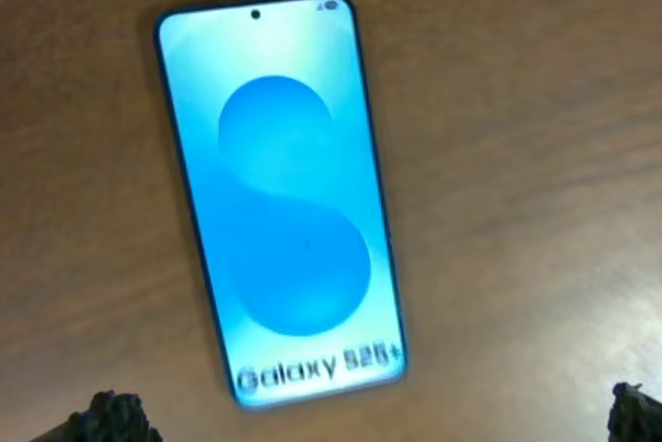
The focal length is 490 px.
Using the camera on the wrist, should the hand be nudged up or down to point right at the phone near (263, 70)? Up.
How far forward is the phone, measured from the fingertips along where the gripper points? 0.124 m.
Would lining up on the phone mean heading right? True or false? False.
